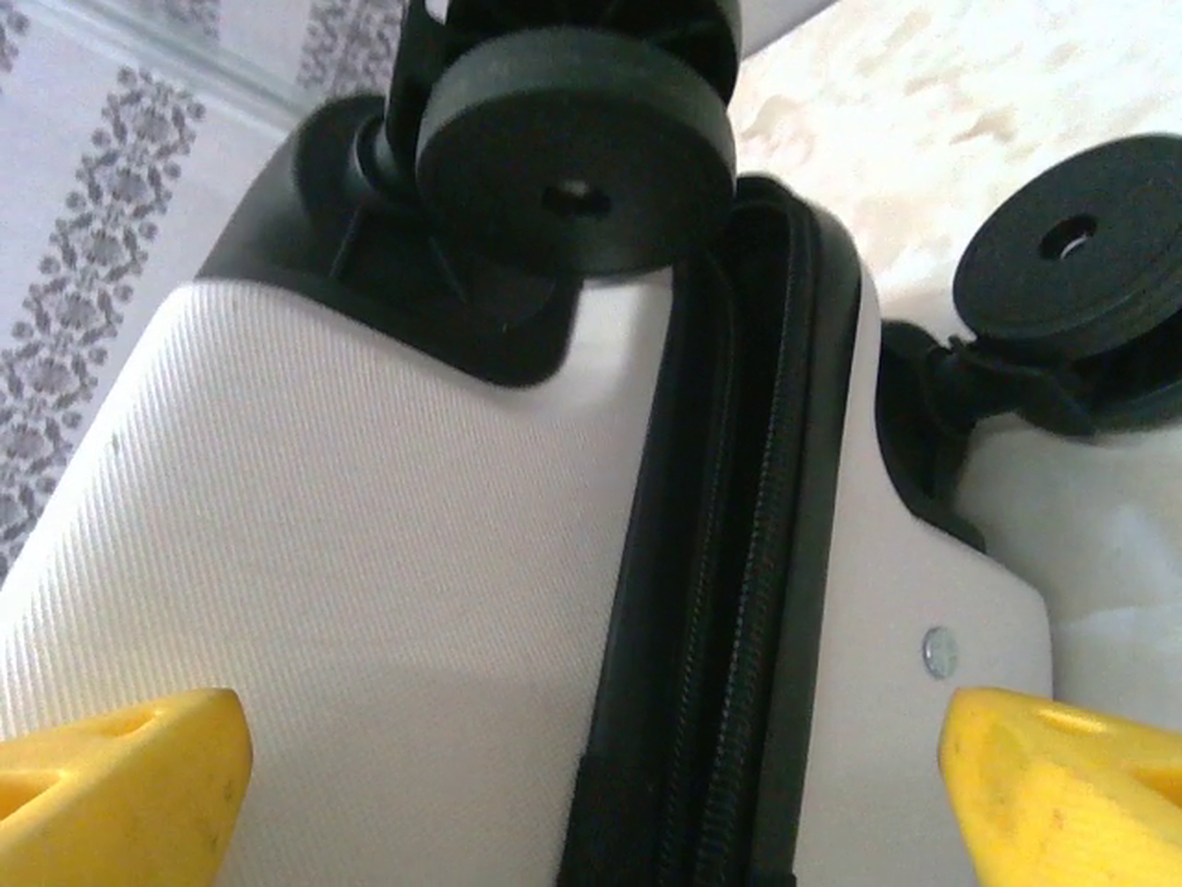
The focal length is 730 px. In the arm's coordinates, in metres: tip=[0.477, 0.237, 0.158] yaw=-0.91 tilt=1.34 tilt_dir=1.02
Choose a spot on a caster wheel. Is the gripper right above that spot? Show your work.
Caster wheel: pixel (1068, 278)
Where the gripper would land: (1159, 851)
Offset right in the picture ≈ 0.054 m (measured parallel to the ground, though from here the point appears left of the landing spot)
Offset up in the picture ≈ 0.101 m
Picture right, in the arm's axes = (cos(yaw), sin(yaw)) = (cos(-0.91), sin(-0.91)) = (0.614, -0.790)
Picture up, in the arm's axes = (-sin(yaw), cos(yaw)) = (0.790, 0.614)
Move = offset right × picture right + offset up × picture up = 0.054 × (0.614, -0.790) + 0.101 × (0.790, 0.614) = (0.113, 0.019) m
Target = tip + move = (0.477, 0.237) + (0.113, 0.019) = (0.590, 0.256) m
Distance to move = √(0.113² + 0.019²) = 0.115 m
Lined up (within 0.02 m)? 0.115 ≥ 0.02, so no
